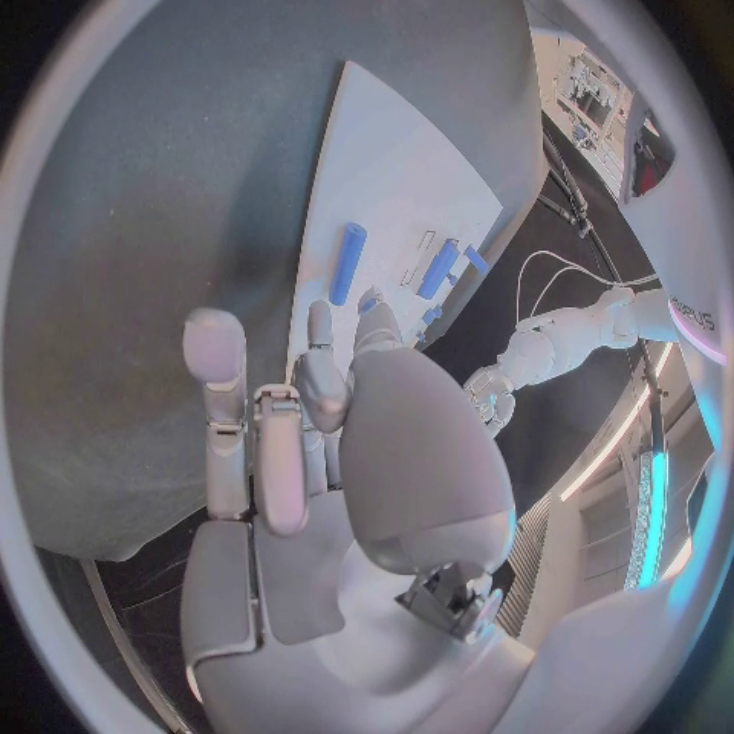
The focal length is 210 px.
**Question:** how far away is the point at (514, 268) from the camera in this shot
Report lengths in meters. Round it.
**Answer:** ~0.61 m

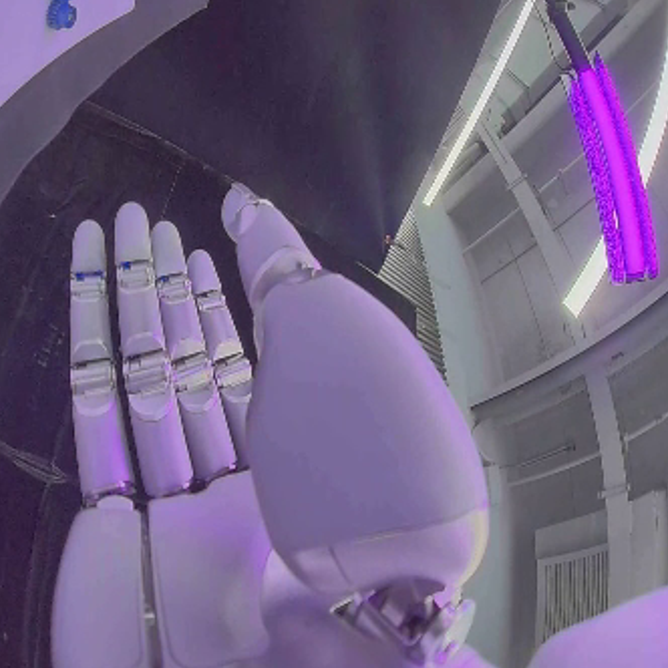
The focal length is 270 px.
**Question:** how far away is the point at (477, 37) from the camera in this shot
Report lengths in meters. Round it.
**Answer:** ~0.73 m

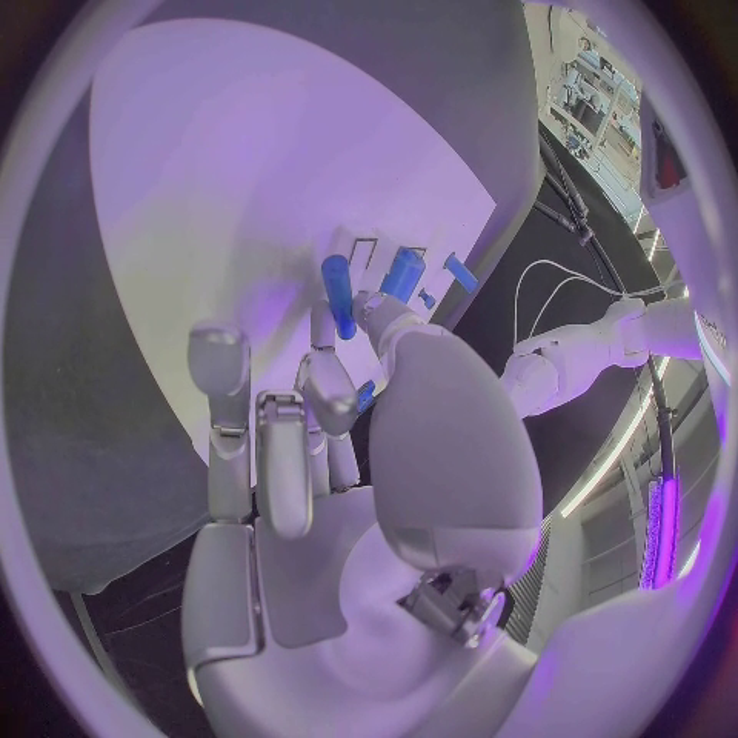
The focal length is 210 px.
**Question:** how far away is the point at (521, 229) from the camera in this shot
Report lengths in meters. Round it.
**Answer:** ~0.50 m

